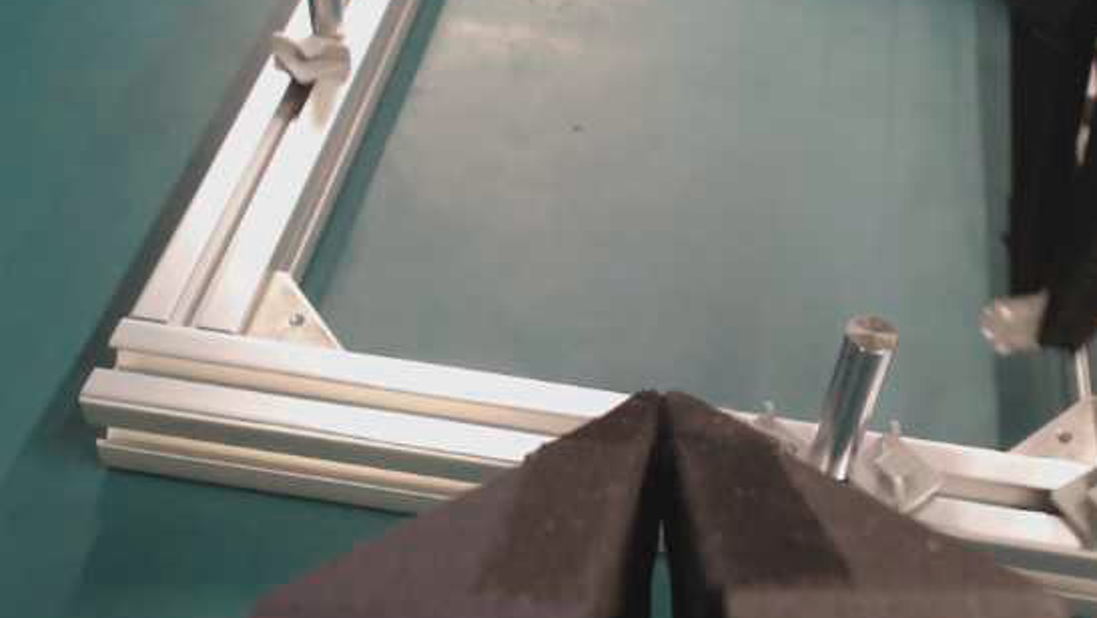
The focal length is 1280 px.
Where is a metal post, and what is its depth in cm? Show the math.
Location: (871, 340)
Edges: (829, 389), (874, 404)
Size in the image = sqrt((874 - 829)^2 + (404 - 389)^2) = 47 px
Real size ≈ 1.2 cm
Depth = focal length * real size / size in the image = 1280 * 1.2 / 47 = 32.7 cm
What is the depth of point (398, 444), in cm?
33.2
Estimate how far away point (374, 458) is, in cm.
33.8
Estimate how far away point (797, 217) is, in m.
0.441
